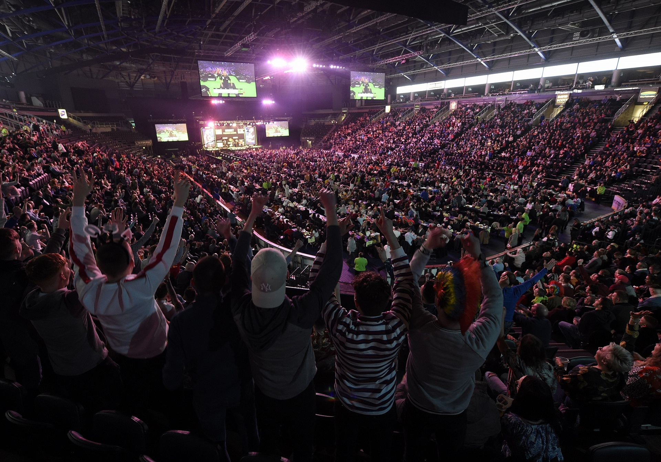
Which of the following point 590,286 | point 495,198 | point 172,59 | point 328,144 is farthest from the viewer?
point 328,144

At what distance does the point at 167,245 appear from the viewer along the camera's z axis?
66.8 inches

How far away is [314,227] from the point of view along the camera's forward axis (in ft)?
34.3

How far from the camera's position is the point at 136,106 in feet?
100

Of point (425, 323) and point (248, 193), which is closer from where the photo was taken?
point (425, 323)

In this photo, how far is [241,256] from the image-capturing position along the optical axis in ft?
5.57

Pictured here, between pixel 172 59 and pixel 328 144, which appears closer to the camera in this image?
pixel 172 59

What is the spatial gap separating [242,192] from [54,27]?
16.3 m

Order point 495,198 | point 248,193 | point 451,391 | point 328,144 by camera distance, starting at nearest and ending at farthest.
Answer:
point 451,391 → point 495,198 → point 248,193 → point 328,144

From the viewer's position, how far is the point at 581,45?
2188cm

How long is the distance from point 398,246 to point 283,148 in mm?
37303

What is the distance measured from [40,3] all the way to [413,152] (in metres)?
23.4

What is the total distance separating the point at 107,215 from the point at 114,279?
7681 mm

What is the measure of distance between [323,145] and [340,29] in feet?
46.7

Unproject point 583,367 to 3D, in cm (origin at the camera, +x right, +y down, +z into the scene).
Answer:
(183, 99, 223)

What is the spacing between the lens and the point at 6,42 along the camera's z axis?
51.1 feet

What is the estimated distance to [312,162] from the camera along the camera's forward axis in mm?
24281

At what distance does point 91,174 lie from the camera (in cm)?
1034

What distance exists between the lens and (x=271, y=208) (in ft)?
42.5

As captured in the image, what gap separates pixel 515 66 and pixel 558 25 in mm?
5536

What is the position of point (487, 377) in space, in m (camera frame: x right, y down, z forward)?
(1.26, 1.18, 2.47)

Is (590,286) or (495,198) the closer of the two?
(590,286)

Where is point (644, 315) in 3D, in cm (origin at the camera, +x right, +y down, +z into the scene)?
(324, 88, 318)
